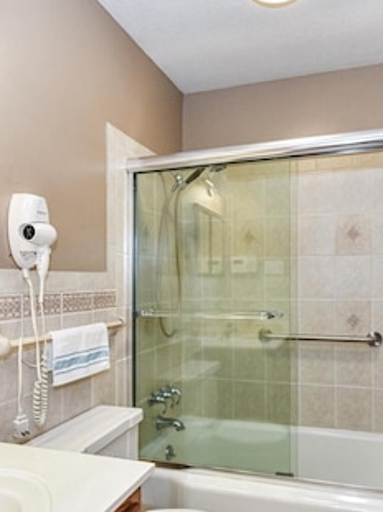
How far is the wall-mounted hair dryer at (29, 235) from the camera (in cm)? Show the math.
Edge pixels: (41, 196), (41, 277)
Real span ≈ 25.6 cm
Apparent span = 277 - 196 = 81 px
Focal length ≈ 410 px
Depth = focal length * real span / apparent span = 410 * 25.6 / 81 = 129.6 cm
